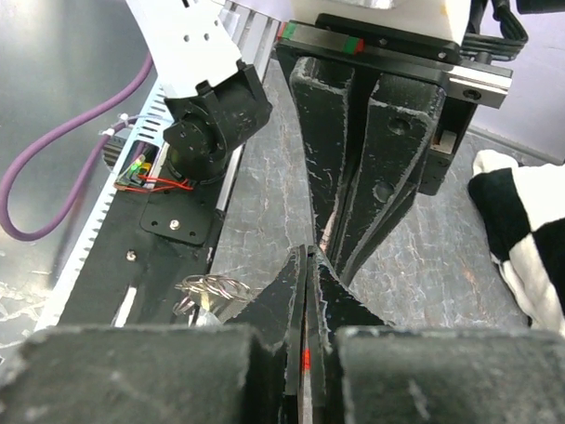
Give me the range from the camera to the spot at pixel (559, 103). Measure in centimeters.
67.0 centimeters from the camera.
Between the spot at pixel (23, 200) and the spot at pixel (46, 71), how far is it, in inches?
Approximately 6.7 inches.
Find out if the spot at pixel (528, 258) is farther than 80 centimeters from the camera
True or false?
false
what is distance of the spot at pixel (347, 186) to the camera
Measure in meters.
I'd estimate 0.162 meters.
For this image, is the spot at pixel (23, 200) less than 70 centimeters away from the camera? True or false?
true
